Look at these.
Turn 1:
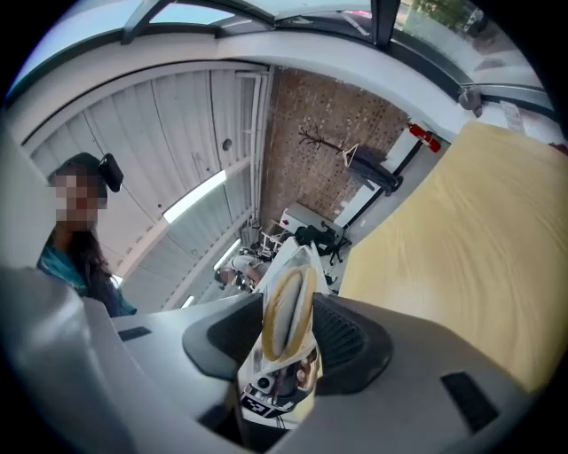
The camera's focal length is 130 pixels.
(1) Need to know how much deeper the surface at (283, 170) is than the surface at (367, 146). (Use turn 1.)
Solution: 1.2 metres
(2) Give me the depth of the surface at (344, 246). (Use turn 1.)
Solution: 2.7 metres
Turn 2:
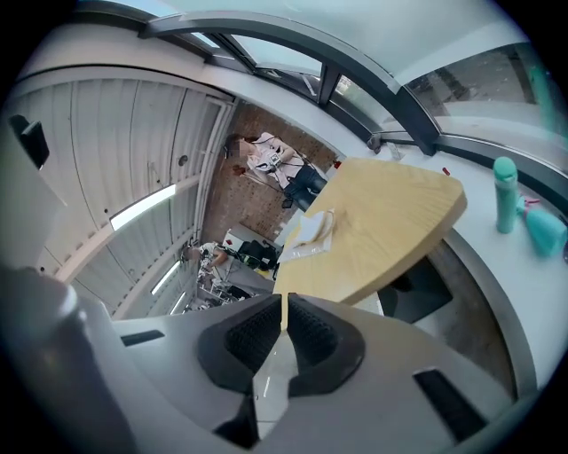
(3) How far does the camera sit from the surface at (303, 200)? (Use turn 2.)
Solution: 1.3 metres
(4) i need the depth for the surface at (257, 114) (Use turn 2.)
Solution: 2.1 metres
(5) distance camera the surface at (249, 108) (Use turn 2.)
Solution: 2.0 metres
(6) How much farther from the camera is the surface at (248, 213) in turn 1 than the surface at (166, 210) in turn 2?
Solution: 2.0 metres
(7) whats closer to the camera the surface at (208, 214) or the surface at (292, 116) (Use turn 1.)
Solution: the surface at (292, 116)
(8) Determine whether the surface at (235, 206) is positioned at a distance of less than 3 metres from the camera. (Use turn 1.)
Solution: no
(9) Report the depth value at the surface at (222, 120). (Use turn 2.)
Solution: 2.0 metres
